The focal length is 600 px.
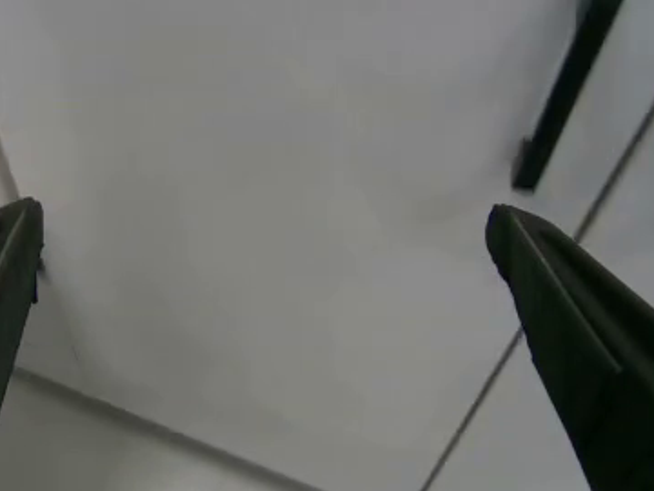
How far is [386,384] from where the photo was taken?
1.677ft

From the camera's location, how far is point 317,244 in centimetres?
41.7

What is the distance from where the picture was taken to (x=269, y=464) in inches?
27.97

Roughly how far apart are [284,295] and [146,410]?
0.368 metres

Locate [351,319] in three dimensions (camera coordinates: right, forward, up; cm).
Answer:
(1.5, 46.5, -5.5)

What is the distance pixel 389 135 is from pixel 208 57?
4.35 inches

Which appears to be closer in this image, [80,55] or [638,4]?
[638,4]

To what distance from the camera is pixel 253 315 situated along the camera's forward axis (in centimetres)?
50.3

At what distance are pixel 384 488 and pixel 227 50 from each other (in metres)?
0.494

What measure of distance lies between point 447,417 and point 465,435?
0.064 ft

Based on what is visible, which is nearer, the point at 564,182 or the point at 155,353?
the point at 564,182

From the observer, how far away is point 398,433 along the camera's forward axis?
1.837ft

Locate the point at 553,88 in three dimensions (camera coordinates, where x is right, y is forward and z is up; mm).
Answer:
(91, 264, 65)

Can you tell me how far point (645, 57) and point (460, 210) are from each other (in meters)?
0.121

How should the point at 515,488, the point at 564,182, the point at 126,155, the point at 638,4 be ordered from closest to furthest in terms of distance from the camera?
the point at 638,4 → the point at 564,182 → the point at 126,155 → the point at 515,488

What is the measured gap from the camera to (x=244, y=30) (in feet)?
1.020

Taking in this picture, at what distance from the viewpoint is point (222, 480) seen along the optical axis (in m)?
0.743

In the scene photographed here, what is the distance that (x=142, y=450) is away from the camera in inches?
29.68

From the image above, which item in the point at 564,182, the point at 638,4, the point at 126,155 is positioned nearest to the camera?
the point at 638,4

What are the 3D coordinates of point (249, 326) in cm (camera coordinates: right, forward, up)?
(-6.9, 51.6, -7.0)

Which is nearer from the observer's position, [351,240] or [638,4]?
[638,4]

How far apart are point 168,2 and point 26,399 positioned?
67.5cm

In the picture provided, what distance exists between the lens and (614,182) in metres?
0.308
